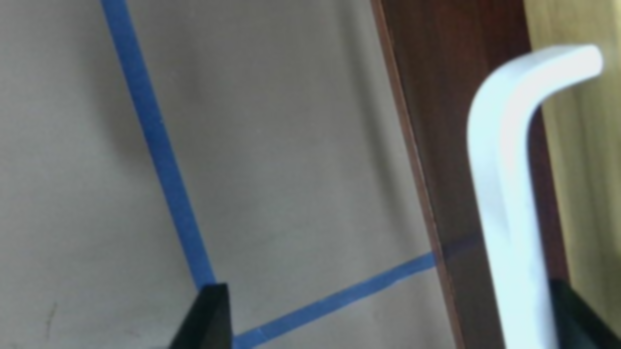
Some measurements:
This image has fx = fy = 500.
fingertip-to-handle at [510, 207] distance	57mm
